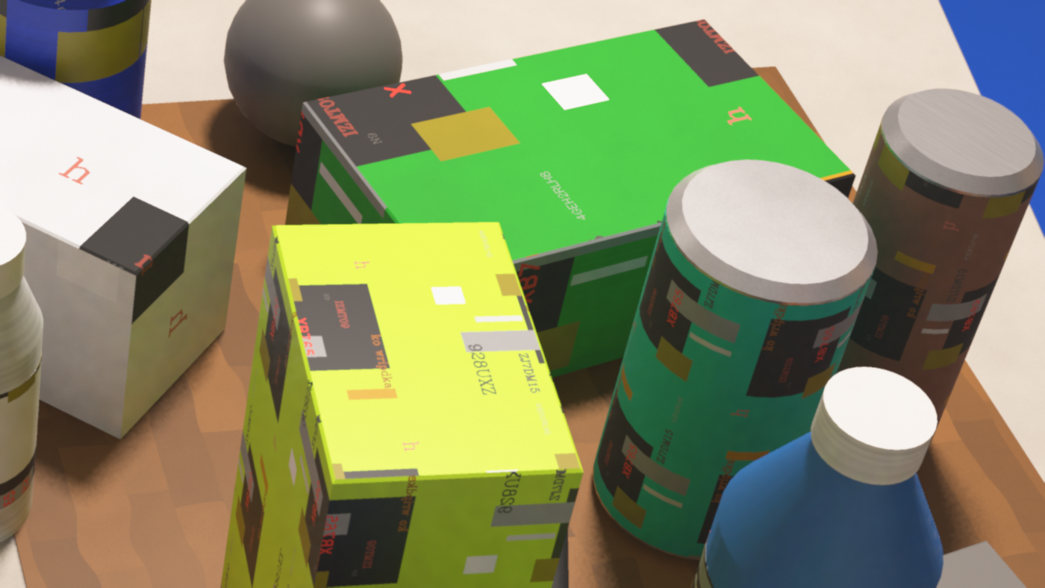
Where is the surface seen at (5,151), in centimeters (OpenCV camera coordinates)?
(-16.5, -4.5, 76.0)

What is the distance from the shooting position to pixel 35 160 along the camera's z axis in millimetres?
759

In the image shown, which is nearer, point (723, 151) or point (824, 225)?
point (824, 225)

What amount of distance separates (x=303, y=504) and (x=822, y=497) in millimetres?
134

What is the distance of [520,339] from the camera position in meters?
0.621

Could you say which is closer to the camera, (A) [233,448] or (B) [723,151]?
(A) [233,448]

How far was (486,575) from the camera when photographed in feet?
1.995

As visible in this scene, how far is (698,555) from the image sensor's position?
2.540ft

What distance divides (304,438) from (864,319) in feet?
0.809

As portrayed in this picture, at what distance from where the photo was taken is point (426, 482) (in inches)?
22.78

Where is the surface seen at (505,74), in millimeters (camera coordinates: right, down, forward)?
(-6, -79, 856)

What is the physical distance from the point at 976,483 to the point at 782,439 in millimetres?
119

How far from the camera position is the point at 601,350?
33.01 inches

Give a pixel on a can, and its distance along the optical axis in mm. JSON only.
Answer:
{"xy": [938, 231], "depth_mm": 750}

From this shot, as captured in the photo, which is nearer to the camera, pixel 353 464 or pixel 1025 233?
pixel 353 464

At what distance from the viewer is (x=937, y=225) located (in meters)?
0.748

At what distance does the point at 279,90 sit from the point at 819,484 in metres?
0.321

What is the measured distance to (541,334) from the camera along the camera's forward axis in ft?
2.669
